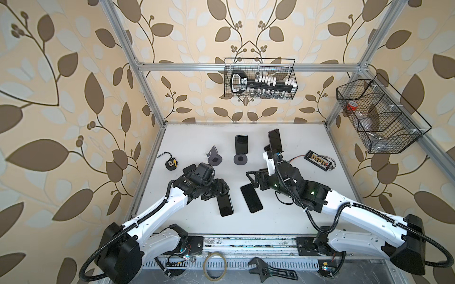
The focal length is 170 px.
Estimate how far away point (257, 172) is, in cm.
63.1
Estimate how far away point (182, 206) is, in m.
0.55
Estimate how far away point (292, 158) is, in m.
1.04
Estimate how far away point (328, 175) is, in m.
0.97
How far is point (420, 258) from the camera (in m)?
0.38
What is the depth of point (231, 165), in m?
1.02
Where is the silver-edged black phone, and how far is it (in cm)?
(254, 204), 85.6 cm
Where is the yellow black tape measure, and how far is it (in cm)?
(173, 163), 98.9 cm
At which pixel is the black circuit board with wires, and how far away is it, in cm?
(317, 159), 101.7 cm
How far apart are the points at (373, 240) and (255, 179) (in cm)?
38.1
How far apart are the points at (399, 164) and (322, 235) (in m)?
0.45
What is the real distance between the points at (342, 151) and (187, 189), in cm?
102.1
